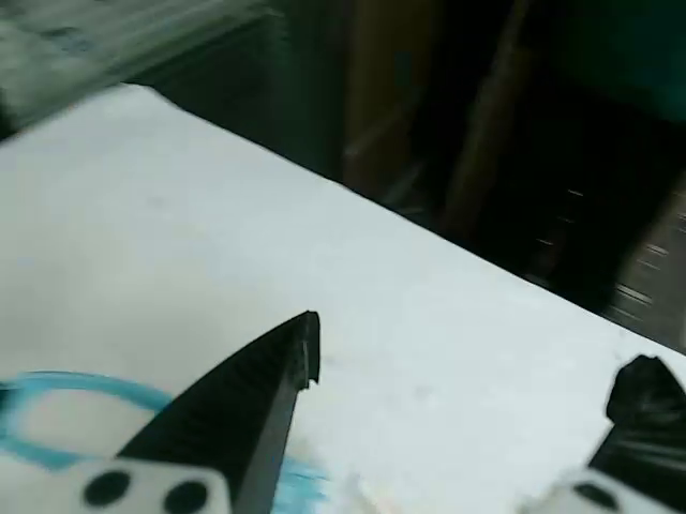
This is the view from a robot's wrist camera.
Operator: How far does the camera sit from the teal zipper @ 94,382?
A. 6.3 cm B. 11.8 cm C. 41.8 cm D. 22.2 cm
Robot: C.
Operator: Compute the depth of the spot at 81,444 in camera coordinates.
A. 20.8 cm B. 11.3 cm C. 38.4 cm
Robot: C.
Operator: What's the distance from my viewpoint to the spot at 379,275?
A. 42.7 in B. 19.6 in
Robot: B.
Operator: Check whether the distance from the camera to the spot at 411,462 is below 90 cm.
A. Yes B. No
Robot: A.
